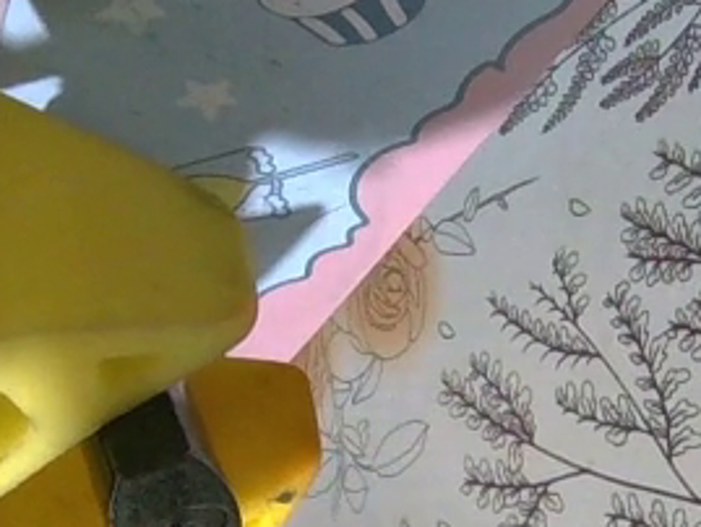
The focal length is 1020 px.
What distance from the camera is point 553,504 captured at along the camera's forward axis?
0.158 metres

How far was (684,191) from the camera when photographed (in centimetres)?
14.0

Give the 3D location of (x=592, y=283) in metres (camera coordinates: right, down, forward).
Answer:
(0.036, 0.003, 0.153)

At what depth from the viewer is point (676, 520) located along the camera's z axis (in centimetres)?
13.8

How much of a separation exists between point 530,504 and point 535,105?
0.064 metres

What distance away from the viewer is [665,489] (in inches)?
5.51

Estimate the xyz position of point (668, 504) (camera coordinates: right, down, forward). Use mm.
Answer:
(45, 34, 139)

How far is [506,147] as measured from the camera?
171 mm

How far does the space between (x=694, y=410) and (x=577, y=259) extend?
31mm

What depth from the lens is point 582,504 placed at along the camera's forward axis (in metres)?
0.153

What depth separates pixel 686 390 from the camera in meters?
0.138

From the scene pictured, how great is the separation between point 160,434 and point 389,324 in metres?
0.105

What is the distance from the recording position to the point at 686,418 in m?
0.137

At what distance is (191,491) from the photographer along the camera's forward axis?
0.322 feet

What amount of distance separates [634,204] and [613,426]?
3.2 centimetres

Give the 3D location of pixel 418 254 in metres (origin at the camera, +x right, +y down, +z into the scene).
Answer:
(0.012, -0.001, 0.190)
